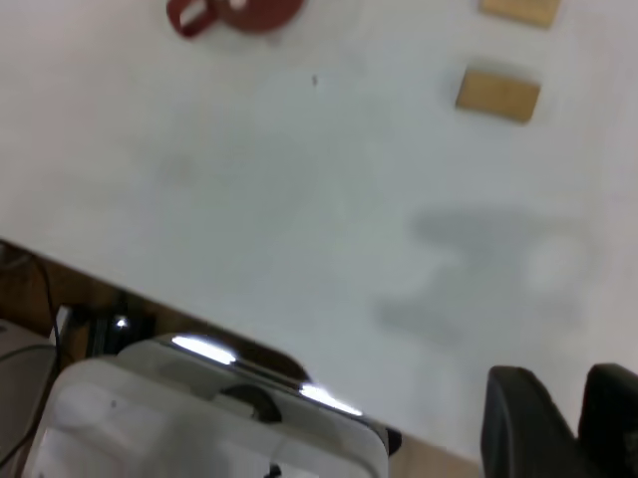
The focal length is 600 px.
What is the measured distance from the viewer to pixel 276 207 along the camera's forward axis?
1.868 feet

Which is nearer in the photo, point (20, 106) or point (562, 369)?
point (562, 369)

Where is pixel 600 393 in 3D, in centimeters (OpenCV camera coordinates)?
(5.5, 2.9, 11.7)

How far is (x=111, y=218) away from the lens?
0.591 metres

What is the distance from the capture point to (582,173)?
0.533 metres

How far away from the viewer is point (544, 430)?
0.096 m

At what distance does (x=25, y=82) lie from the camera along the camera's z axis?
1.975 ft

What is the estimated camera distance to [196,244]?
0.580 m

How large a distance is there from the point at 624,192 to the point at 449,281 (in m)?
0.167

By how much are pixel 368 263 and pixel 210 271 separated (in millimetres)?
150

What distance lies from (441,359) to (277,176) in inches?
8.89

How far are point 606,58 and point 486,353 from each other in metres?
0.278

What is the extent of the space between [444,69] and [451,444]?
33.9 cm

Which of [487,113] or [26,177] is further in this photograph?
[26,177]

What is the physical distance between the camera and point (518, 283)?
54.0 centimetres

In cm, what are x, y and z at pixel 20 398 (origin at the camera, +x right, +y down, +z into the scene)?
(-58.9, 31.1, 122.8)

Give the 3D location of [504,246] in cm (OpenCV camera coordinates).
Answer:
(17.0, 0.2, 54.2)

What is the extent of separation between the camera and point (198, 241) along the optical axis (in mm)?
580

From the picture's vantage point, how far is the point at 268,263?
57.1 cm

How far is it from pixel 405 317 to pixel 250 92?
25.5 centimetres

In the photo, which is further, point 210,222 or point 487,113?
point 210,222
